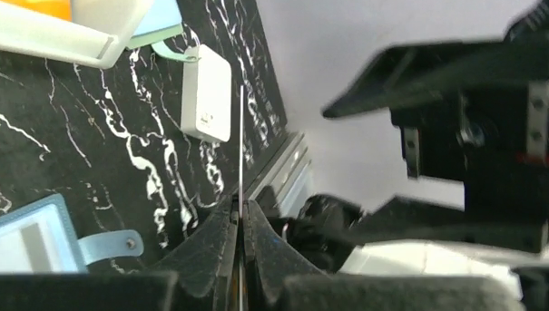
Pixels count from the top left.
Prompt: Give me the depth of pixel <59, 187>. In cm, please. Digits only.
Response: 28.5

Prompt: how far is pixel <299, 295> from pixel <170, 141> in real life
In cm, please. Digits only.
Response: 39.6

Prompt: Give me the range from the camera to pixel <434, 169>. In cm, please. Digits only.
Response: 30.1

